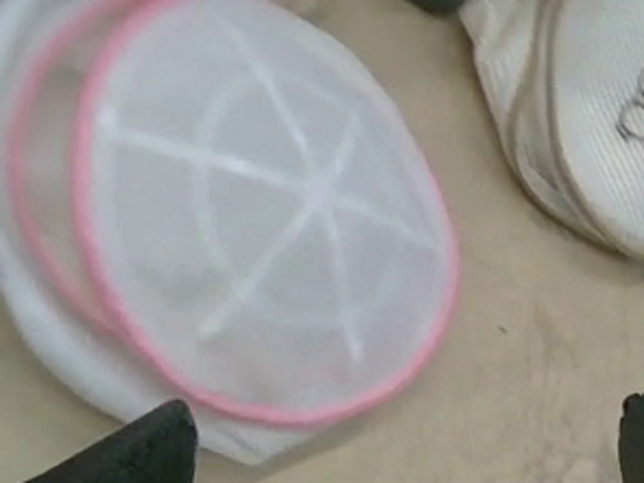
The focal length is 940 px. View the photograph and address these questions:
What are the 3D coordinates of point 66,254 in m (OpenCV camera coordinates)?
(-0.070, 0.004, 0.278)

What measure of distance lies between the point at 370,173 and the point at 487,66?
0.408 feet

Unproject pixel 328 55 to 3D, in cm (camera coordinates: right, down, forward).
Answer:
(0.4, -6.8, 35.2)

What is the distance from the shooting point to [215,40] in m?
0.312

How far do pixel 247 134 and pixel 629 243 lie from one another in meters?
0.225

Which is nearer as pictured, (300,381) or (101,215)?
(101,215)

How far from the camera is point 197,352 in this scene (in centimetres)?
29.3

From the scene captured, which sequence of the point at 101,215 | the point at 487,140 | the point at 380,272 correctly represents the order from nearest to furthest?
the point at 101,215 → the point at 380,272 → the point at 487,140

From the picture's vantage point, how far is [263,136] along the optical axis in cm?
30.8

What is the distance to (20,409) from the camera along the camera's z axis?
0.302 meters

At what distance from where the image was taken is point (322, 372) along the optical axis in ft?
1.044

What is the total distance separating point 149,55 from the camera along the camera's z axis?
11.63 inches

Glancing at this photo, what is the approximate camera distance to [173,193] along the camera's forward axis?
288mm

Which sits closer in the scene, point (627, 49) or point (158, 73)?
point (158, 73)

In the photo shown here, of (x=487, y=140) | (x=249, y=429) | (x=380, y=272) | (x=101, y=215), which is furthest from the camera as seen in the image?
(x=487, y=140)

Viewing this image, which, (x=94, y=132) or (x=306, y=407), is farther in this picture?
(x=306, y=407)

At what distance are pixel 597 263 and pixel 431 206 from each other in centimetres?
13.9

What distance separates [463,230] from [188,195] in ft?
0.542

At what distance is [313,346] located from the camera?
316mm

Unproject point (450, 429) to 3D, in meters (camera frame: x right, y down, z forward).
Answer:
(0.054, 0.078, 0.383)

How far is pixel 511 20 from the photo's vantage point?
436 mm

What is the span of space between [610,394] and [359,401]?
168mm

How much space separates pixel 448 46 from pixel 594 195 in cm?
10.0
